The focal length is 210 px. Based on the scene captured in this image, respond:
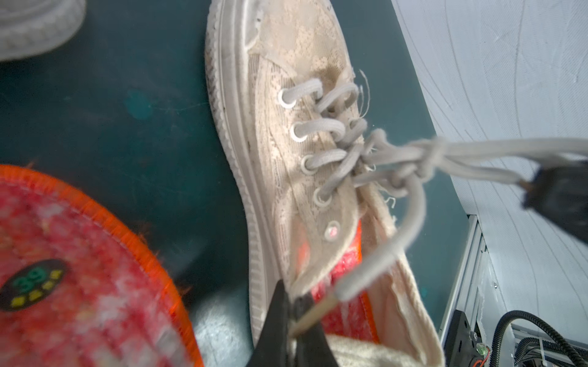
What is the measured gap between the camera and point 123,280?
88mm

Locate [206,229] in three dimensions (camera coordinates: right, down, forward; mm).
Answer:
(-49, 26, 117)

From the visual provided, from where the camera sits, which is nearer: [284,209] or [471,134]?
[284,209]

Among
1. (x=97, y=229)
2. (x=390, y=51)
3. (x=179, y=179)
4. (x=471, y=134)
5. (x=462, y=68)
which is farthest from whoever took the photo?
(x=471, y=134)

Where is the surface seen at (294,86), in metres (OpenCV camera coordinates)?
(0.001, -0.049, 0.114)

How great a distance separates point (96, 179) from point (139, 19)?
82 millimetres

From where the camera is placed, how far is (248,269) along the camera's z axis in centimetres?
12.8

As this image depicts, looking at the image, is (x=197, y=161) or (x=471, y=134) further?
(x=471, y=134)

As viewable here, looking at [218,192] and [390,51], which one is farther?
[390,51]

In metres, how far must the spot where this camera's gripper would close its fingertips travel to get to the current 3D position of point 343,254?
0.030

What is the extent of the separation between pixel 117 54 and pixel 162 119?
0.112 feet

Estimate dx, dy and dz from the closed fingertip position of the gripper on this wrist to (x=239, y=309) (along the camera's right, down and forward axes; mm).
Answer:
(-31, 21, 27)

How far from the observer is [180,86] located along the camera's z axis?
0.118 metres

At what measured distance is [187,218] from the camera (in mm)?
112

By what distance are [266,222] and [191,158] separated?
55 mm

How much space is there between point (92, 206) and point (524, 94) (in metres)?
0.499

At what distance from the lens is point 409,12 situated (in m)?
0.346

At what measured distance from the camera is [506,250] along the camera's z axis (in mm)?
409

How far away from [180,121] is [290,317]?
108mm

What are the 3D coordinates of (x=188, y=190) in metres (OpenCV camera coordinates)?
(-0.058, 0.005, 0.114)

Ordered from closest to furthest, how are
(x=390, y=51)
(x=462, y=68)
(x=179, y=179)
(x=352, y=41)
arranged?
1. (x=179, y=179)
2. (x=352, y=41)
3. (x=390, y=51)
4. (x=462, y=68)

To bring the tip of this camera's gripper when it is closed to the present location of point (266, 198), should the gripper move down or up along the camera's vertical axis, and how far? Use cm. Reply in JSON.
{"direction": "up", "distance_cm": 4.2}

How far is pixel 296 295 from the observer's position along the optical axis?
0.275 ft

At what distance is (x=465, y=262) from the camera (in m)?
0.345

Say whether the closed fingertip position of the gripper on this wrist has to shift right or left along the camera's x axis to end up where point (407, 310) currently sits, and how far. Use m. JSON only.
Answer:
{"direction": "right", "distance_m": 0.057}

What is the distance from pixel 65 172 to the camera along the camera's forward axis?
86mm

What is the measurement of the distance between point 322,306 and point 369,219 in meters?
0.049
